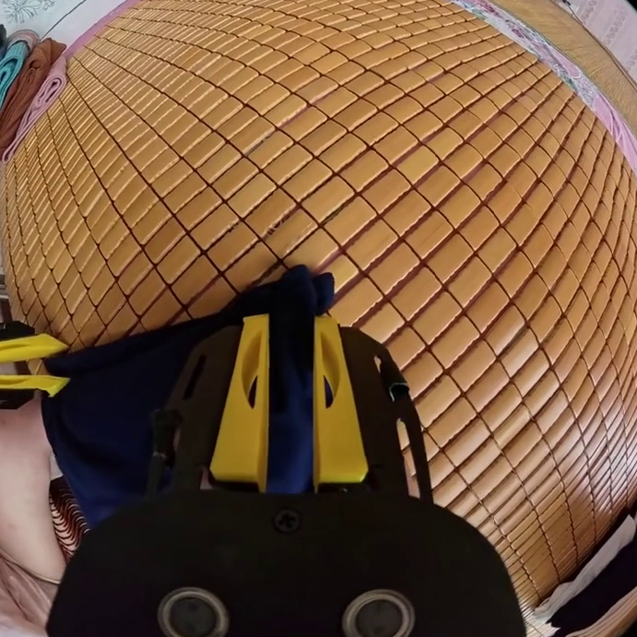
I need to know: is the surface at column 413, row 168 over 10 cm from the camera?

yes

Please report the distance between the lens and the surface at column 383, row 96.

20.9 cm

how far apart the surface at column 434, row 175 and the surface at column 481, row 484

29.1 cm

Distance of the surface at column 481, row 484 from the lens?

19.2 cm

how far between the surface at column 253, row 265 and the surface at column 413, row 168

17.0 cm

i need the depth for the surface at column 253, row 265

20.9 cm

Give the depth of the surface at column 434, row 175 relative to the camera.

20.6 cm

